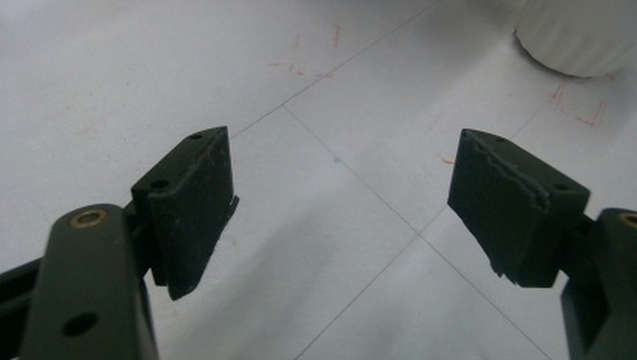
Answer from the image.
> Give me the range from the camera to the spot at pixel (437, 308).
13.2 cm
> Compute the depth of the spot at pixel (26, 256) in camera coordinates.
13.4 cm
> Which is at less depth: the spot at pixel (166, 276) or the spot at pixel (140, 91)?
the spot at pixel (166, 276)
